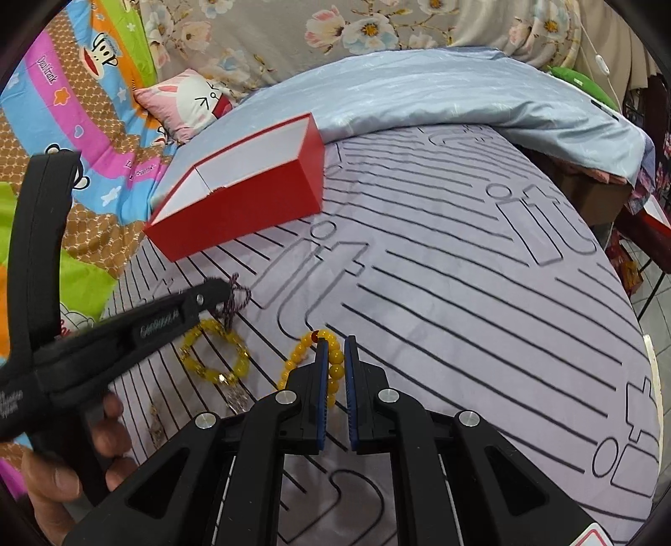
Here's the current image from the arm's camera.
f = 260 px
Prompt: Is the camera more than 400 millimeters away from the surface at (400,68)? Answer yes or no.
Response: yes

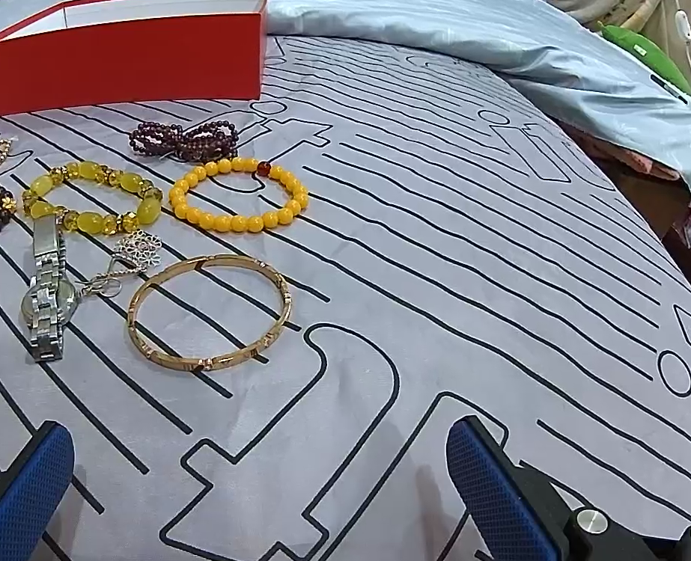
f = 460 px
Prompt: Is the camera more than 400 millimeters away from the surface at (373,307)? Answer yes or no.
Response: no

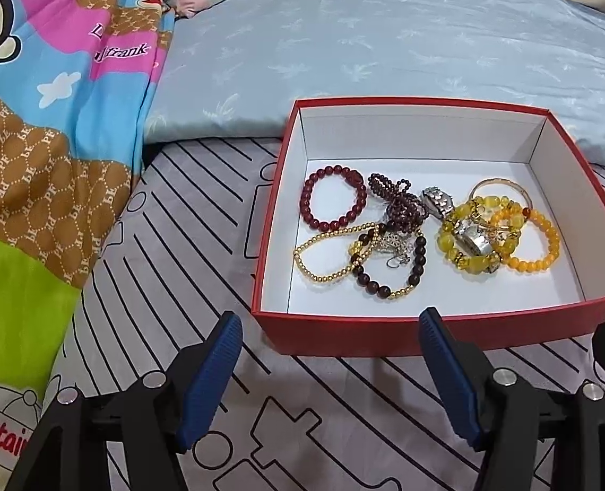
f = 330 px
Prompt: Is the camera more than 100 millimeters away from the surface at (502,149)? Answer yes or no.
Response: yes

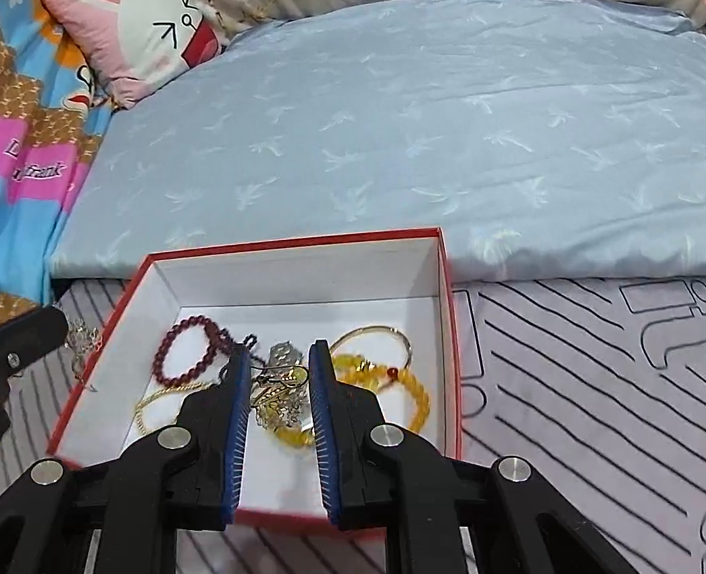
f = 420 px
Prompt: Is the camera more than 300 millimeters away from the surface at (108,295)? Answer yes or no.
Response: yes

